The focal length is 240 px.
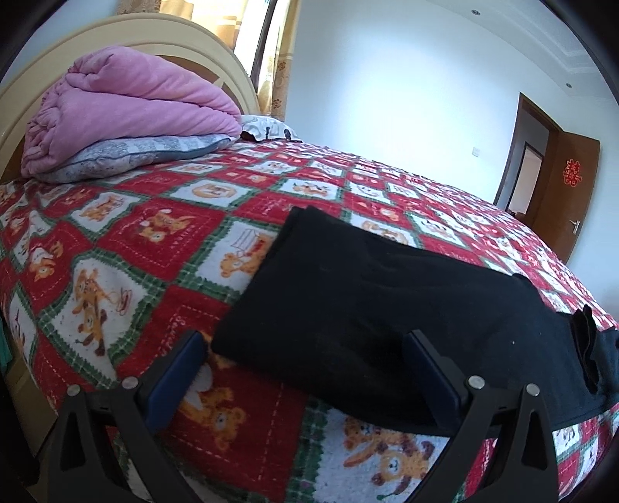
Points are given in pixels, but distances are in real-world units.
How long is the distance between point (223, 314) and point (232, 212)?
12.6 centimetres

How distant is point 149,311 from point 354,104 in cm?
242.4

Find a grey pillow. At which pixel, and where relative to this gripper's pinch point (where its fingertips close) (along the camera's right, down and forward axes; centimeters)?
[128,155], offset (-27.9, -20.7, 14.3)

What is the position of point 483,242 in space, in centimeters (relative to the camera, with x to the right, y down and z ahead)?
(35.3, -4.2, 36.4)

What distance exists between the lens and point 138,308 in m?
0.115

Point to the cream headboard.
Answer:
[216, 57]

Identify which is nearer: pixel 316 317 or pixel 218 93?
pixel 316 317

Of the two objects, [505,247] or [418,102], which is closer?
[505,247]

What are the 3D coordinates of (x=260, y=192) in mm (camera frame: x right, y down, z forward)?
(-53, -89, 287)

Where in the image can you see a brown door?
(561, 193)

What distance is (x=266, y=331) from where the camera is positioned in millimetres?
111

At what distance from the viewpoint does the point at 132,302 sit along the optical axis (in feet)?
0.386

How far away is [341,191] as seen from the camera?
350 mm

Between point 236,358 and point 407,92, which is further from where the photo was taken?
point 407,92

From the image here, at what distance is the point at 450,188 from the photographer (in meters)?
1.230

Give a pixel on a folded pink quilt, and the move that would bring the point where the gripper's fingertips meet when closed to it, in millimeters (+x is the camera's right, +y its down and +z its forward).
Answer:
(128,105), offset (-301, -309, 124)

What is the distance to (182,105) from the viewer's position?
37.9 centimetres

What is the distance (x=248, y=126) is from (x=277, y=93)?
97.4 cm

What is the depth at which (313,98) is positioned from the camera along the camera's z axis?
1.912m

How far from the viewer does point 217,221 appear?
20.6 centimetres

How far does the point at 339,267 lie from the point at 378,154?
2321mm
